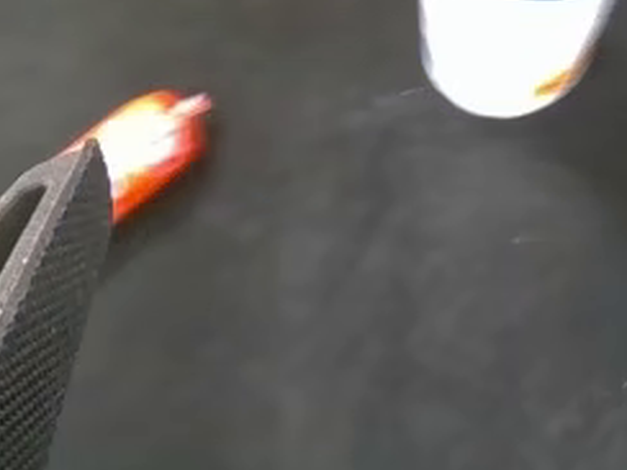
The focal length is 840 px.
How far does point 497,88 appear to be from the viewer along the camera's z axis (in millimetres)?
247

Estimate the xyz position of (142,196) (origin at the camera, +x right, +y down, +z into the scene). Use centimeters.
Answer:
(-5.8, -1.3, 28.7)

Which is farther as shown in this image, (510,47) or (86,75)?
(86,75)

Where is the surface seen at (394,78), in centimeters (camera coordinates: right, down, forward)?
(2.8, -5.4, 28.8)

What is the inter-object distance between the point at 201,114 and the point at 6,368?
0.212 meters

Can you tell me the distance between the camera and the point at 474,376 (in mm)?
270

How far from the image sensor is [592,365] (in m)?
0.264

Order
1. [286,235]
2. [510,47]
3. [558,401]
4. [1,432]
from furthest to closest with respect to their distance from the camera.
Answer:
1. [286,235]
2. [558,401]
3. [510,47]
4. [1,432]

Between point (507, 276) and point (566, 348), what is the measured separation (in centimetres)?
3.0

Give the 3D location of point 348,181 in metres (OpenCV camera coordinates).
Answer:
(0.012, -0.019, 0.286)

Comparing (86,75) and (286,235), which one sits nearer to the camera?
(286,235)

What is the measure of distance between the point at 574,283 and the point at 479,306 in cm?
3.2

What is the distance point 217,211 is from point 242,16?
7.1 cm

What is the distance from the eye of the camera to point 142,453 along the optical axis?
287 millimetres

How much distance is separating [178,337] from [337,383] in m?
0.058

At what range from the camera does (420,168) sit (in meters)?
0.282

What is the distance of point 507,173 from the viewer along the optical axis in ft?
0.909

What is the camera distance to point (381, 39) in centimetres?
29.1

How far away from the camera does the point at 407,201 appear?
282 millimetres

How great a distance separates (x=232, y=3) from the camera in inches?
11.91

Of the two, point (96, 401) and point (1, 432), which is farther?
point (96, 401)

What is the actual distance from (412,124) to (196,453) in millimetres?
133

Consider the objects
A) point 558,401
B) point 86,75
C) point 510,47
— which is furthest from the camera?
point 86,75
